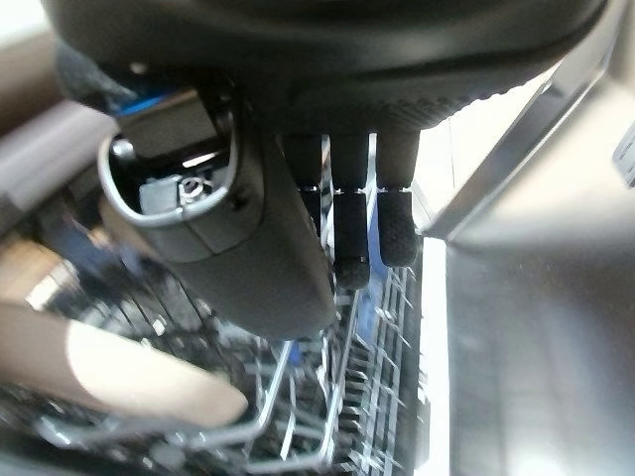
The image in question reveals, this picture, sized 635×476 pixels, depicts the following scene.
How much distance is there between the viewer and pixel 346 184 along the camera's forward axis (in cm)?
13.3

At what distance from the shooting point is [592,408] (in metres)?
0.171

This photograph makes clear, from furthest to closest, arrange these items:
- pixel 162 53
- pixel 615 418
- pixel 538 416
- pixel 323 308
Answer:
pixel 538 416, pixel 615 418, pixel 323 308, pixel 162 53

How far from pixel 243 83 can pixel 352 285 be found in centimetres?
10.0

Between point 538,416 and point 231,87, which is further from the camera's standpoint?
point 538,416

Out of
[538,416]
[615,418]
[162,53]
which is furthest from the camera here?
[538,416]

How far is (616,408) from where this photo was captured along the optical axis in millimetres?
157

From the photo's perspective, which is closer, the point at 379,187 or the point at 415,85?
the point at 415,85

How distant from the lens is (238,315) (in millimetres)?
85

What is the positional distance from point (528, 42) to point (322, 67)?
32 mm

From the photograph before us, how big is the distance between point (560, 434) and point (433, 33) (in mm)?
260

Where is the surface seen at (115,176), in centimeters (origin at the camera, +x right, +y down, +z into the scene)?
(-3.9, -1.4, 5.8)

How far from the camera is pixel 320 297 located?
0.092m

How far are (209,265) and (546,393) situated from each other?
0.854 ft

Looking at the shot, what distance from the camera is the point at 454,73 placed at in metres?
0.053

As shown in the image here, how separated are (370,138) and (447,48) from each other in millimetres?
90

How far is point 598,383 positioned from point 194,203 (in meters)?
0.245

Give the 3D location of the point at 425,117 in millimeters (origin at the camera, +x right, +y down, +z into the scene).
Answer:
(25, -30, 69)

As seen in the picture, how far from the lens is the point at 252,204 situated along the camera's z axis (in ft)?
0.200

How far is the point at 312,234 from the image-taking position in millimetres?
83

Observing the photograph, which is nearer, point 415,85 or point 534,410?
point 415,85

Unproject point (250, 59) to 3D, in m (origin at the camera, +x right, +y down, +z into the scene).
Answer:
(-0.011, -0.031, 0.050)

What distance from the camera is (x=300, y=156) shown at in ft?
0.420
